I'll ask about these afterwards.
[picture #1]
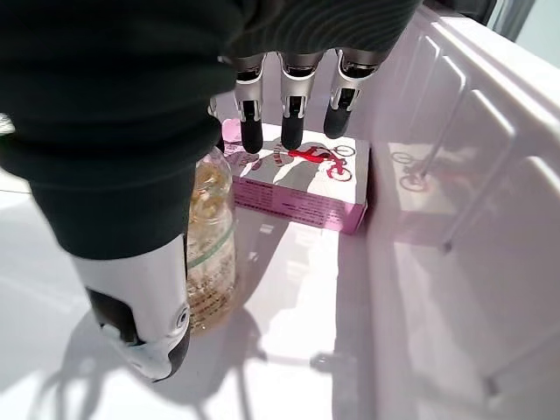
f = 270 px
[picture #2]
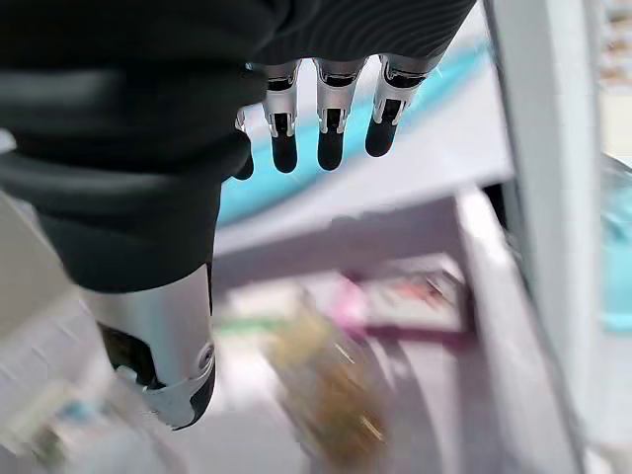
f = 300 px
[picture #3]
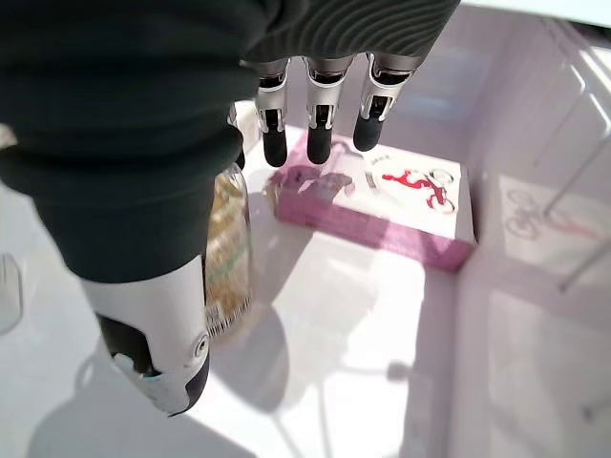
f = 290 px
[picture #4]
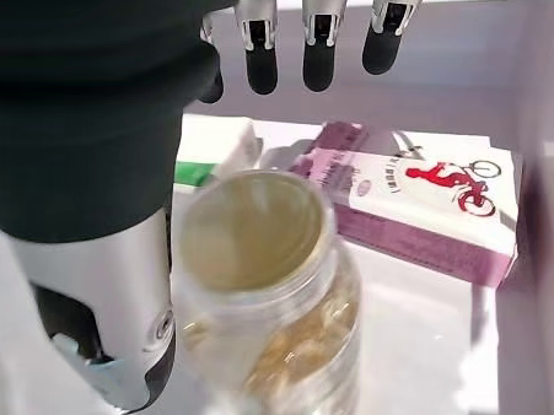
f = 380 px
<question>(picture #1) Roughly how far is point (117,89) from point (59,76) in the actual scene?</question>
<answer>0.007 m</answer>
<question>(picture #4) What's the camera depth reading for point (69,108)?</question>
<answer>0.047 m</answer>
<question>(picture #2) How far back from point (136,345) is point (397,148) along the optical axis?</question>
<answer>0.117 m</answer>
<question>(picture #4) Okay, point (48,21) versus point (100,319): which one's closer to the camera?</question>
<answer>Point (48,21)</answer>
